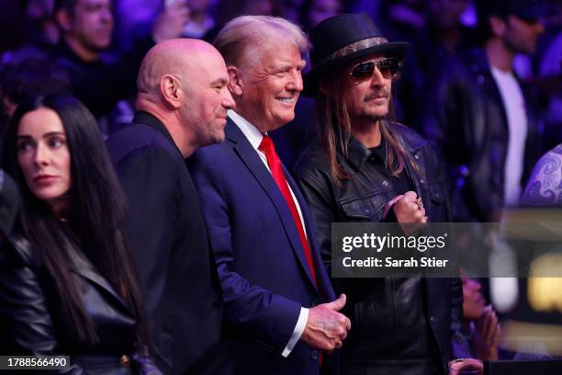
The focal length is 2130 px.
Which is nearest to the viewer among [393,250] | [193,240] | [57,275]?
[57,275]

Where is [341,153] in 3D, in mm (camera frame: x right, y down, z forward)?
(216, -124, 7667)

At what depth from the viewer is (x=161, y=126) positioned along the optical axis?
21.2ft

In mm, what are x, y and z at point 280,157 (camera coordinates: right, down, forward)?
(-2, -126, 8970)

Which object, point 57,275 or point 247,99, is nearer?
point 57,275

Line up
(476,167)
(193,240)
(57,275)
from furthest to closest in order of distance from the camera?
(476,167) → (193,240) → (57,275)

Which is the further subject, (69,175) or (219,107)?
(219,107)

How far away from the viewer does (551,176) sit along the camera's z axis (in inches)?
289

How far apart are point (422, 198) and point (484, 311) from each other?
1.31 metres

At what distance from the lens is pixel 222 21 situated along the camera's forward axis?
1067cm

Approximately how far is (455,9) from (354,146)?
4780 mm

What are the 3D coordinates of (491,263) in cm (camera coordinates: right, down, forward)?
(92, 33, 934)

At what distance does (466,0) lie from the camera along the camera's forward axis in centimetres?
1252

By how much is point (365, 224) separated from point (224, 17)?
11.4 ft

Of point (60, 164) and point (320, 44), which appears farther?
point (320, 44)

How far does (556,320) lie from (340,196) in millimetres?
872

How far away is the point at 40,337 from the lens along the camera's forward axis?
4.95 metres

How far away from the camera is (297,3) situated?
37.4 ft

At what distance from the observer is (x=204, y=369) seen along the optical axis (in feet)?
21.2

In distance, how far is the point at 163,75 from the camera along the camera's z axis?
21.8ft

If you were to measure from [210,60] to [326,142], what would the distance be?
43.1 inches

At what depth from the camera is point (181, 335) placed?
631cm

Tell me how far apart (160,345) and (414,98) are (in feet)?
19.2
